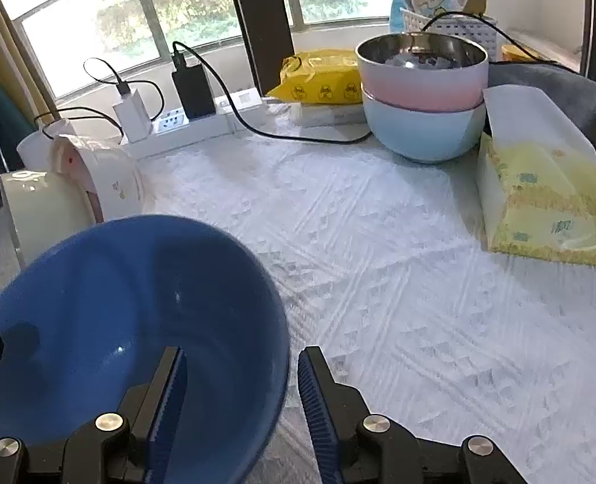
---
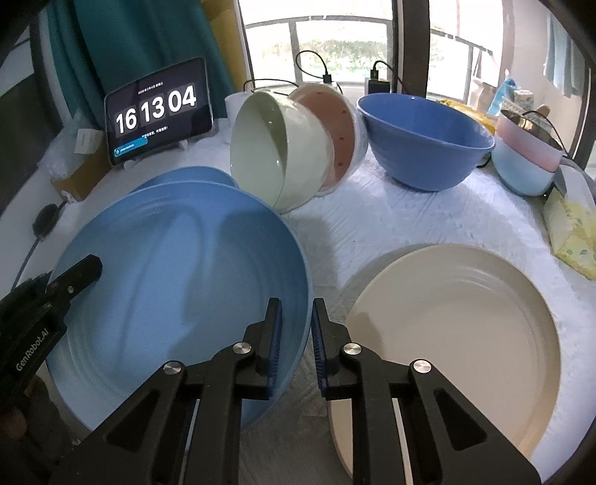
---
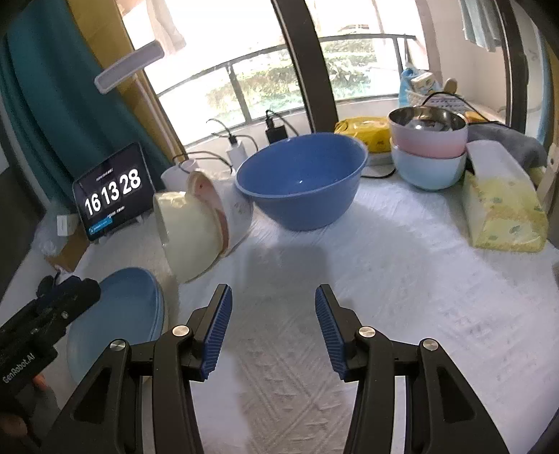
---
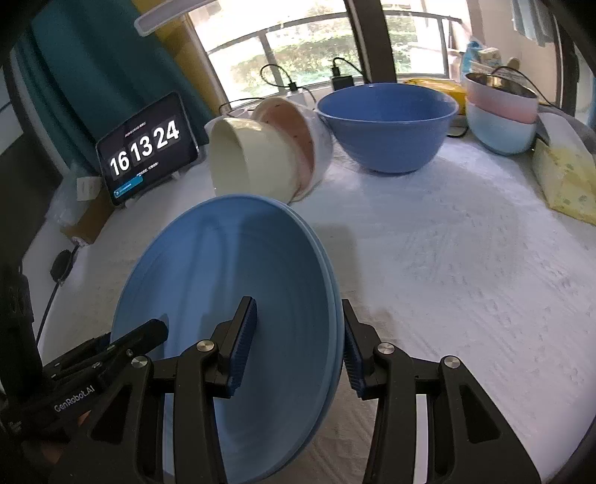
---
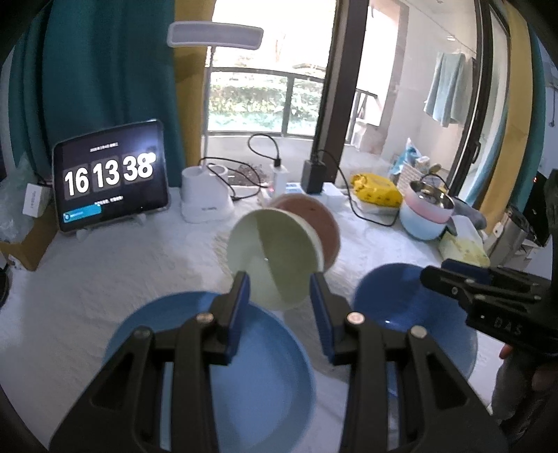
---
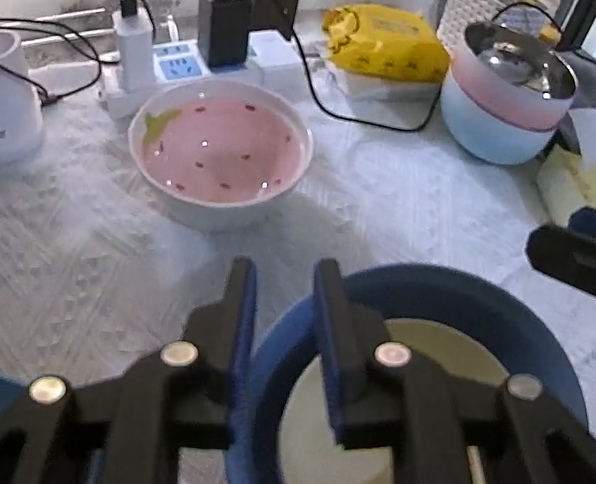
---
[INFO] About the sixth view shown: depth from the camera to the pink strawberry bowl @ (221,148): 319 mm
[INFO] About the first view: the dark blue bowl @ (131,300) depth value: 190 mm
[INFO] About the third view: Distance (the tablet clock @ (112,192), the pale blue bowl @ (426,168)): 623 mm
